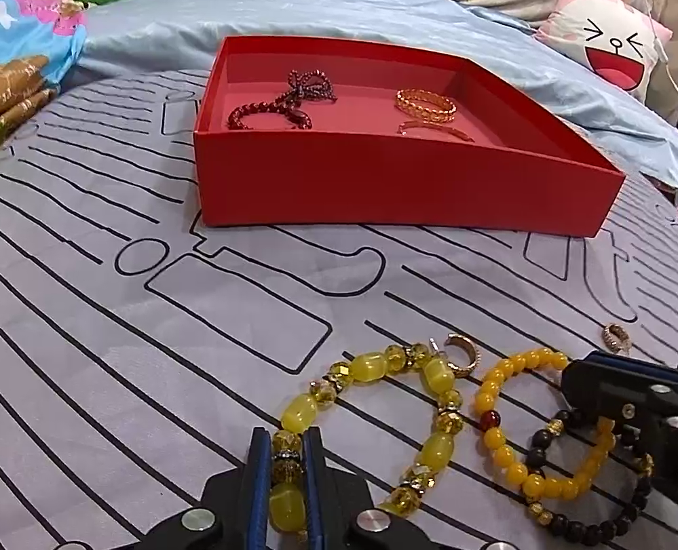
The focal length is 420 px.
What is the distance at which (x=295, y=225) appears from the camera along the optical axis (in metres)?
0.201

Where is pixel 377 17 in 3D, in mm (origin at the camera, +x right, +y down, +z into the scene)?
(79, -445, 618)

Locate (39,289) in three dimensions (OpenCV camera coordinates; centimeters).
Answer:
(-13.3, 0.2, 15.1)

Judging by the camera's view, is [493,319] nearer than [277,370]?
No

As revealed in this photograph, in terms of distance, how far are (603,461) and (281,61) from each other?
38.3cm

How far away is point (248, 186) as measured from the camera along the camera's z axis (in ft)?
0.588

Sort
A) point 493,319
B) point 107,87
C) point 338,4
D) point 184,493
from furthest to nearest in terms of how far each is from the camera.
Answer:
point 338,4 → point 107,87 → point 493,319 → point 184,493

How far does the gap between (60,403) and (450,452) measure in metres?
0.135

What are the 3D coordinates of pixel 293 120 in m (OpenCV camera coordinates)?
(-0.031, -0.117, 0.297)

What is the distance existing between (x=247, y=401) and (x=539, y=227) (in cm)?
19.1

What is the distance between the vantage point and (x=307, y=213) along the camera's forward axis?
19.7cm

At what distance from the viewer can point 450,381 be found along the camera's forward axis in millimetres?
143

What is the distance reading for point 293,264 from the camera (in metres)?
0.182

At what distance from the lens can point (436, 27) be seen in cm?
65.3

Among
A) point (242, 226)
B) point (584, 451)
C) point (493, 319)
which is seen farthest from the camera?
point (242, 226)

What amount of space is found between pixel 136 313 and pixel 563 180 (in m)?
0.221

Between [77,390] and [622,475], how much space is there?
213mm

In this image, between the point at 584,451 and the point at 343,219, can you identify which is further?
the point at 343,219

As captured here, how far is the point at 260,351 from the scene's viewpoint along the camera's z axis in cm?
14.6

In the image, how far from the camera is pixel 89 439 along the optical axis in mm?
110

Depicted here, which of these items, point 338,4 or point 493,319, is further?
point 338,4

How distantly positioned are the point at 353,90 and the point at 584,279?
0.266 meters

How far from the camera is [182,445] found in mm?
115
